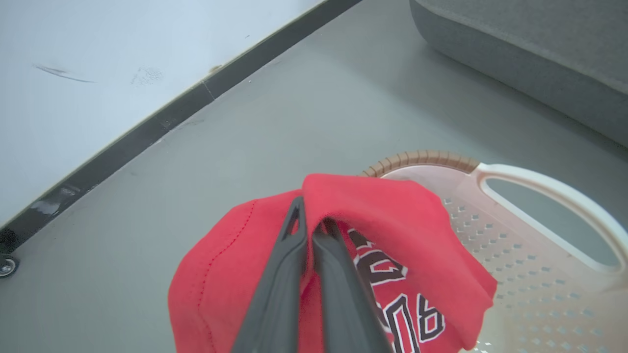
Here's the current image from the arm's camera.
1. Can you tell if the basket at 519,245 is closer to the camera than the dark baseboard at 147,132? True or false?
true
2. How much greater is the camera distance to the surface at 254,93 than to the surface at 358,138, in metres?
0.096
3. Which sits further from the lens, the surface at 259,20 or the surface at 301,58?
surface at 301,58
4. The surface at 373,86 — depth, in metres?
0.512
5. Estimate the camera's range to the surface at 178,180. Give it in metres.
0.484
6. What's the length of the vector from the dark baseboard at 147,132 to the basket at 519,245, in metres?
0.642
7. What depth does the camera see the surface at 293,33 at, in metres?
0.574
